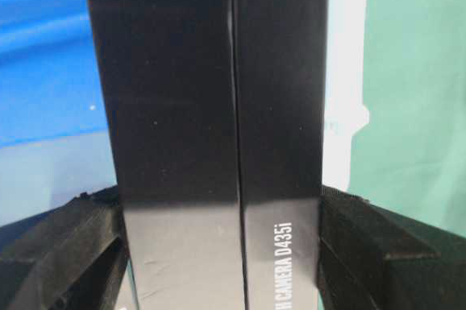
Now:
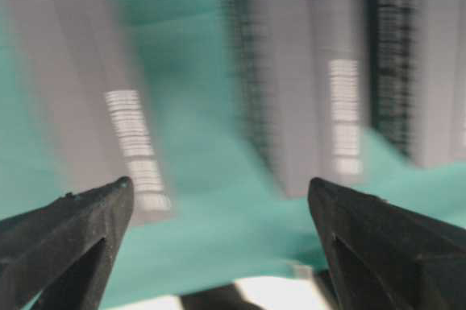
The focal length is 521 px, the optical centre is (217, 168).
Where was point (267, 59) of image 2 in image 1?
out of view
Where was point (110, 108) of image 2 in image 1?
out of view
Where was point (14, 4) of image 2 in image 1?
out of view
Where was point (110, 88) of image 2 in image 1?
out of view
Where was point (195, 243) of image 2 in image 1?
out of view
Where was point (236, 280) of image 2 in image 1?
out of view
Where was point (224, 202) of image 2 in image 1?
out of view
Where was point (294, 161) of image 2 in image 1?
out of view
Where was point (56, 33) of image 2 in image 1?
out of view
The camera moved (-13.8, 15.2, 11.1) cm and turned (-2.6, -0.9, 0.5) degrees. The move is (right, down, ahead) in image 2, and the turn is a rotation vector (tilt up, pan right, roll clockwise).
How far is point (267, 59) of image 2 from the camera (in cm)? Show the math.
Same point in image 1: out of view, so can't triangulate
Depth by eye: about 28.3 cm
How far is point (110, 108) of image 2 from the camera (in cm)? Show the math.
Same point in image 1: out of view, so can't triangulate
Depth by eye: about 27.0 cm
